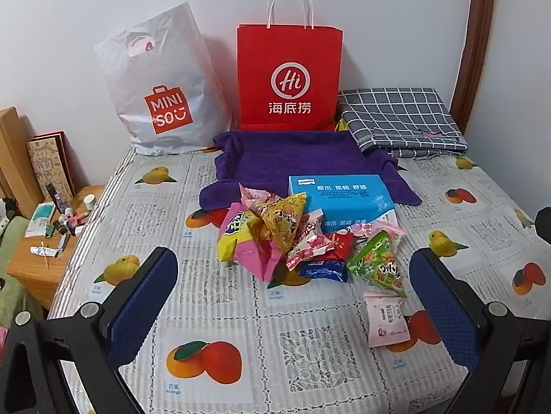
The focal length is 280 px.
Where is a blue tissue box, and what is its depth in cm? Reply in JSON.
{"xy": [339, 199], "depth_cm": 40.3}
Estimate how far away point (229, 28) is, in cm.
59.7
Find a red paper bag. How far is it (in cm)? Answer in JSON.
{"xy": [289, 77], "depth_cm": 58.6}
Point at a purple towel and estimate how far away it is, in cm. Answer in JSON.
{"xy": [280, 154], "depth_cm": 61.6}
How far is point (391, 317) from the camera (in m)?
0.279
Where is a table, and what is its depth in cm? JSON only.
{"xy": [335, 390], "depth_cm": 22.0}
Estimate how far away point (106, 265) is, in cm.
32.5
